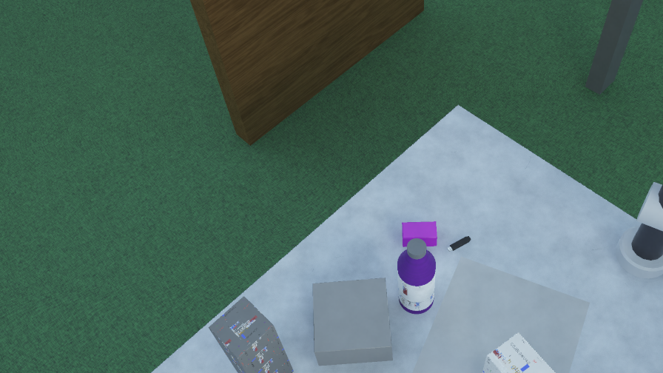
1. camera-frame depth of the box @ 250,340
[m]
approximately 0.95 metres
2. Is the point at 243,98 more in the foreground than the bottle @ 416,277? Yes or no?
no
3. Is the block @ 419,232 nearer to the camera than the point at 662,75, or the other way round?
the block @ 419,232
